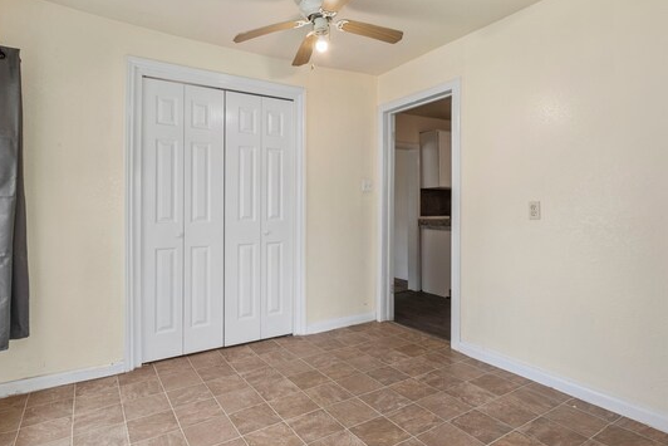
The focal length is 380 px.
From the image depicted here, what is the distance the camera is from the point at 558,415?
2152 millimetres

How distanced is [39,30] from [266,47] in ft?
4.88

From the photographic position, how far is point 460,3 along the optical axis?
8.05ft

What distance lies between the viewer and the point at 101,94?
256 centimetres

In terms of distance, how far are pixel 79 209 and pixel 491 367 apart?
3069mm

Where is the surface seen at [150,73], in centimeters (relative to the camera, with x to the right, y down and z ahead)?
(-135, -109, 276)

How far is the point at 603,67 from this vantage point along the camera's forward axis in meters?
2.20

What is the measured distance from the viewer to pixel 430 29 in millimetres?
2826

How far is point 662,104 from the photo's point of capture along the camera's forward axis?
1.98 meters

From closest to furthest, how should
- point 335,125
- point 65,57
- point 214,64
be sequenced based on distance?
point 65,57 < point 214,64 < point 335,125

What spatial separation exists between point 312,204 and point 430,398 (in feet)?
6.21

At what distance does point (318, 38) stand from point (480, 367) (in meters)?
2.50

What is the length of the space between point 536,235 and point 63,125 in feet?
10.5

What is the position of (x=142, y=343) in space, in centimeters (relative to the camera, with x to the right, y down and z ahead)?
(-141, 89, 278)

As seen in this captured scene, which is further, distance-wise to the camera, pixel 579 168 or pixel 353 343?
pixel 353 343

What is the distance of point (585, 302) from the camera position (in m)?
2.31

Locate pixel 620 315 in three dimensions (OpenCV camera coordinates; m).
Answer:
(1.61, 0.52, 2.16)

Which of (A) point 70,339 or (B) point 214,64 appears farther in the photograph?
(B) point 214,64

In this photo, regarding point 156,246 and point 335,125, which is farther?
point 335,125

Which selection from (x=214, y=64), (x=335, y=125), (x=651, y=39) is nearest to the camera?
(x=651, y=39)

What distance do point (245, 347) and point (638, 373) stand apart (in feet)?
8.68

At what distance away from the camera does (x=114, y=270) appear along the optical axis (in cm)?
262

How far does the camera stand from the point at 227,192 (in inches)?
123
